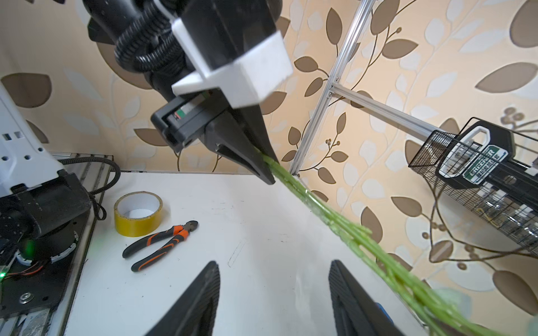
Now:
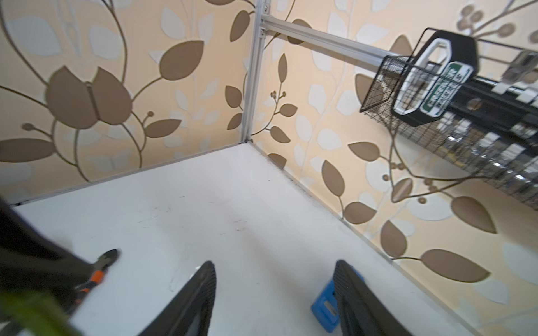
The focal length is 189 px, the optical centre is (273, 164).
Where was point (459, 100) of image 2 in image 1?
[497, 174]
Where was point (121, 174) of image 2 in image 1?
[199, 173]
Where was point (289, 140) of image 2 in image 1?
[334, 182]
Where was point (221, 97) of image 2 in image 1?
[285, 134]
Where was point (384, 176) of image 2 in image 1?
[424, 234]
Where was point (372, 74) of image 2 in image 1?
[421, 142]
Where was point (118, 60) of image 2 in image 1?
hidden
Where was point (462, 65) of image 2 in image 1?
[499, 149]
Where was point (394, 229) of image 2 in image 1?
[429, 291]
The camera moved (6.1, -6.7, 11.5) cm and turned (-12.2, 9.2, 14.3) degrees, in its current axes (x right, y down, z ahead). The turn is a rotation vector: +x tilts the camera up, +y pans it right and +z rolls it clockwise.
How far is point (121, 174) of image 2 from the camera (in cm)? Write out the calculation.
Match in image 1: (199, 173)
Lens distortion: small
Corrected for the turn = (199, 173) rotated by (12.2, -9.2, -14.3) degrees = (161, 156)
Shift in x = 161 - 121 = 40 px
Pixels from centre = 161 - 273 = -112 px
Depth = (focal length * move right - pixels from centre * move ahead) / shift = (189 * 6.1 - (-112) * 11.5) / 40 = (1152.9 - (-1288)) / 40 = 2440.9 / 40 = 61.0 cm
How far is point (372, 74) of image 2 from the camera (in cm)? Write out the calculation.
Match in image 1: (421, 142)
Lens distortion: small, but non-square pixels can throw off triangulation
Estimated depth ≈ 46.0 cm
